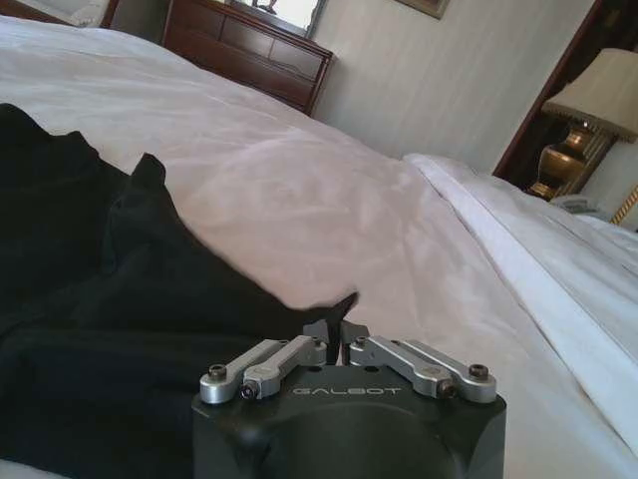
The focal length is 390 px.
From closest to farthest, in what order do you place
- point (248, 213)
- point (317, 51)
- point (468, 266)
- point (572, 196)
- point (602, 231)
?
point (248, 213), point (468, 266), point (602, 231), point (572, 196), point (317, 51)

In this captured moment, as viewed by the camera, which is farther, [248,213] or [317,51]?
[317,51]

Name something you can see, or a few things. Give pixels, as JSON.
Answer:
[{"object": "T-shirt", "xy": [101, 280]}]

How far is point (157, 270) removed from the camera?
24.1 cm

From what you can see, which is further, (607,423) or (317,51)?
(317,51)

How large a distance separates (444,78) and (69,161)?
10.317ft

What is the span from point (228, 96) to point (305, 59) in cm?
187.5

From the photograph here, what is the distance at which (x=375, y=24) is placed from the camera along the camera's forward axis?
9.454 ft

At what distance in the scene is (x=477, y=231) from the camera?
69.3 cm

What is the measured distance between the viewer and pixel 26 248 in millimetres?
228

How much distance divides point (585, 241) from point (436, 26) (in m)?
2.734

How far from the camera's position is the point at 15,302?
0.198 m

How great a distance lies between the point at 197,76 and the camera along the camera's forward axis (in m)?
1.026

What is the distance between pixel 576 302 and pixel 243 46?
268.6 centimetres

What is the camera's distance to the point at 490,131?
307.7cm

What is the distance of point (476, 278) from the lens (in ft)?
1.626

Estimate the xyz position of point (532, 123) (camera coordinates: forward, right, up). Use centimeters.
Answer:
(290.2, 163.3, 89.7)

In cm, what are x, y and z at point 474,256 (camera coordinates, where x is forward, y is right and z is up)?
(57.0, 23.3, -2.1)
